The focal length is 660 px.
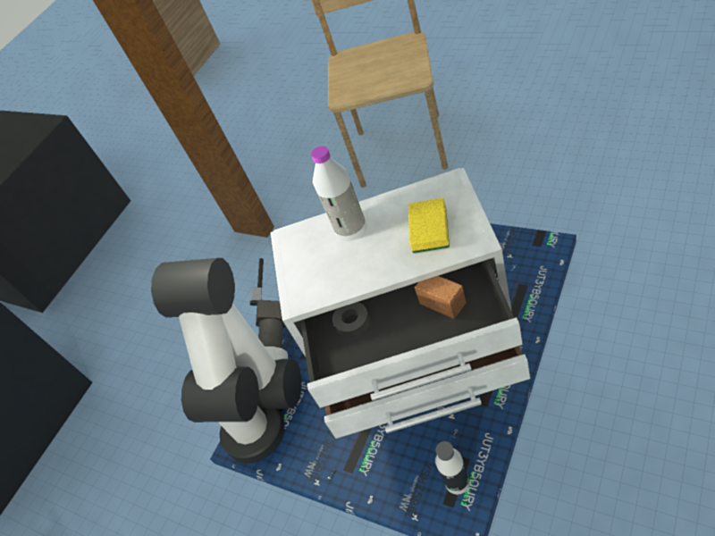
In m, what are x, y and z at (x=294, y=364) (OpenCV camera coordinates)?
(-0.137, 0.208, 1.426)

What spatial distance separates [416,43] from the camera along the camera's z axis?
281.1cm

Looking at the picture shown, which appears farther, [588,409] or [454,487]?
[588,409]

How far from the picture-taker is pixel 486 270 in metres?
1.156

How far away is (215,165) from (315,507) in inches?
54.67

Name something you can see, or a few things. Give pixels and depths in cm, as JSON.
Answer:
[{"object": "sponge", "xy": [428, 225], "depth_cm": 116.2}, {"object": "bottle", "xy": [338, 196], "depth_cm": 114.0}, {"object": "box", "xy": [441, 296], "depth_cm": 112.6}]

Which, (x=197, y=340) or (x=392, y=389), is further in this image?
(x=197, y=340)

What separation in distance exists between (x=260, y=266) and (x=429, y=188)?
499 mm

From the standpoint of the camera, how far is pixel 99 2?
7.166 feet

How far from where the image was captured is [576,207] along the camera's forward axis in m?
2.609

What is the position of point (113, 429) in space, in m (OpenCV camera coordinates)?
(-0.944, 0.623, 2.538)

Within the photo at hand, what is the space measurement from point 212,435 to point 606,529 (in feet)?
4.439

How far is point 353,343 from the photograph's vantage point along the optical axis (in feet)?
3.860

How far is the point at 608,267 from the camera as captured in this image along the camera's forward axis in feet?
7.858

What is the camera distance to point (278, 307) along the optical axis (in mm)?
1493

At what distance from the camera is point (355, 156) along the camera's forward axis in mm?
2885

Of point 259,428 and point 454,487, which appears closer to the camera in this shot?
point 454,487

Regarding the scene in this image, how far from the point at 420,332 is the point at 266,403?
417mm
